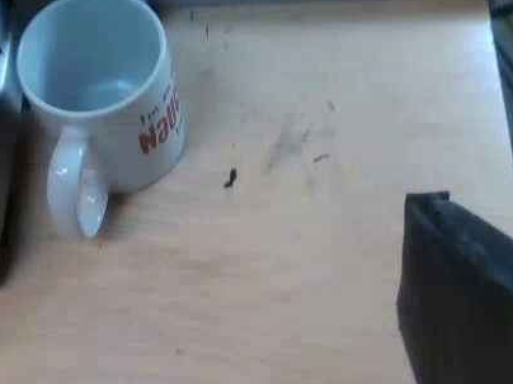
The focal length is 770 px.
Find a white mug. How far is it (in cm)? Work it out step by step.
Position in the image: (95, 64)
Opposite edges: (43, 124), (176, 93)
Apparent size = sqrt((176 - 43)**2 + (124 - 93)**2) = 137 px
Physical size ~ 7.5 cm
Depth = focal length * physical size / apparent size = 770 * 7.5 / 137 = 42.2 cm
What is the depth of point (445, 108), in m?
0.475
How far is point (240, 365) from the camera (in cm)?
41.2
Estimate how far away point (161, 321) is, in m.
0.429
